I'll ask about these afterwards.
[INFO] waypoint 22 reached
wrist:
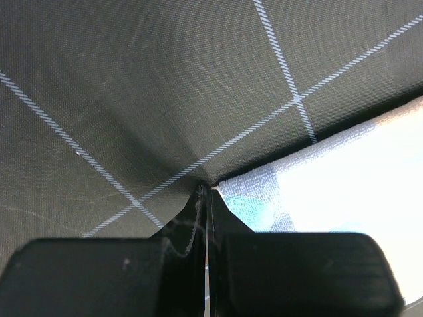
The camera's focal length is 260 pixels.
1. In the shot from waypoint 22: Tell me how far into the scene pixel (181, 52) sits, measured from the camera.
11.3 cm
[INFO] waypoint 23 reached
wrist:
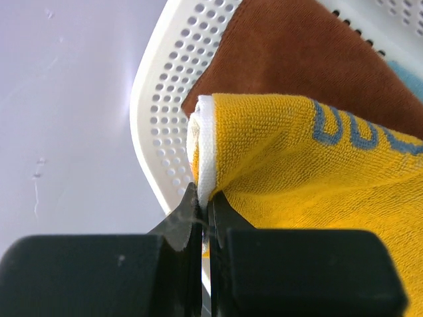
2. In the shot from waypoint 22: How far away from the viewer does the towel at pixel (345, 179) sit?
15.8 cm
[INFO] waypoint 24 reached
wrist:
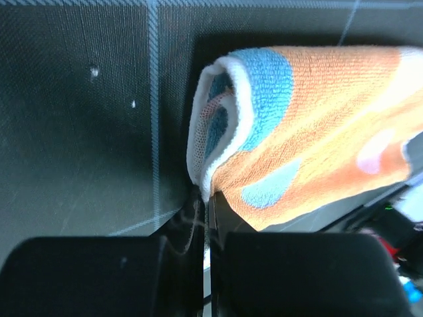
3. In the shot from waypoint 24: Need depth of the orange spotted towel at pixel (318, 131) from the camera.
14.8 cm
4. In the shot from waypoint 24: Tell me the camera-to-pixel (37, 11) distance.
6.6 cm
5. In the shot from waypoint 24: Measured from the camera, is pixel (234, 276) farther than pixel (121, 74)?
no
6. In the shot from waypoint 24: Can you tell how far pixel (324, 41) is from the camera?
13.0 cm
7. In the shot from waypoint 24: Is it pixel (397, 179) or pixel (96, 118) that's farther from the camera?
pixel (397, 179)
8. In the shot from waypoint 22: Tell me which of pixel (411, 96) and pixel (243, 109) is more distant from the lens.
pixel (411, 96)
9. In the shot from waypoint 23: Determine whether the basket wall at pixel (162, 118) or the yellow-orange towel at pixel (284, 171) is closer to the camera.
the yellow-orange towel
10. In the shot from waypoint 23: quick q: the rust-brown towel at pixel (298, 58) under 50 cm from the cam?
yes
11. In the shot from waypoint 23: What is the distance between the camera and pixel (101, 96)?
24.3 cm
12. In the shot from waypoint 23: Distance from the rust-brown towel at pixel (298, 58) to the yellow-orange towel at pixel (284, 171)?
10.3 cm
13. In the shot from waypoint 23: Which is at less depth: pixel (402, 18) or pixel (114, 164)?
pixel (402, 18)
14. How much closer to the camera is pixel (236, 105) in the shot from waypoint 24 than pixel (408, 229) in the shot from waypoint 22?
11.3 cm
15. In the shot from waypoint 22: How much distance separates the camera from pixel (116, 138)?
12.5 cm
